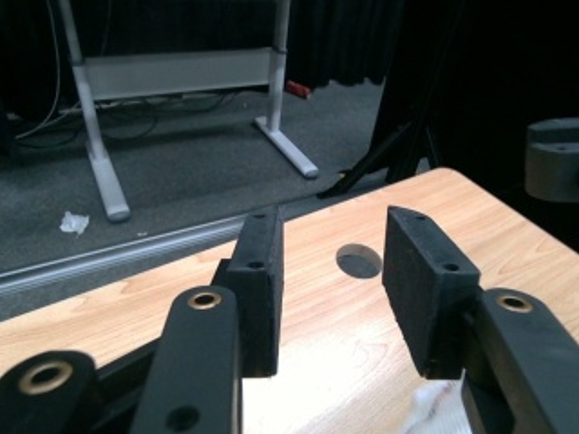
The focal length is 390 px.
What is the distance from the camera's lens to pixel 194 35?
1709 mm

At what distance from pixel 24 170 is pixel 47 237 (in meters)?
0.40

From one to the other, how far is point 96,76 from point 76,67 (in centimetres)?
9.8

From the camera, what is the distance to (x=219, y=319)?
0.07m

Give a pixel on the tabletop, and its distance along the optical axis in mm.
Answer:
[357, 263], 416 mm

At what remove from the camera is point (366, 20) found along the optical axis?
2.23 metres

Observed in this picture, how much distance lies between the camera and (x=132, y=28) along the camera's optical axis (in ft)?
5.15

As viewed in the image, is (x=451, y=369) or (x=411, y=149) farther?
(x=411, y=149)

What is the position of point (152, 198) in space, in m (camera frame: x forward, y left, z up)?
(1.413, 0.487, 0.068)

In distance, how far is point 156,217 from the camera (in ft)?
4.38

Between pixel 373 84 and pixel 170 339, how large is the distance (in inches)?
104.96

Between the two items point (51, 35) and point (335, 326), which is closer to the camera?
point (335, 326)

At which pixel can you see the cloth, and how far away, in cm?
[446, 407], 30.6 cm

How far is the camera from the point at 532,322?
6.1 centimetres

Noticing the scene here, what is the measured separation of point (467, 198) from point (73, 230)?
46.25 inches

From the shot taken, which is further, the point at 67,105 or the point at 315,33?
the point at 315,33

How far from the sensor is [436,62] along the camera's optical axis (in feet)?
4.09

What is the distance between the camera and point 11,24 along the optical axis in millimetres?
1450

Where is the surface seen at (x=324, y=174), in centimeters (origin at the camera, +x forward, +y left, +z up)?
(166.4, -15.1, 18.0)
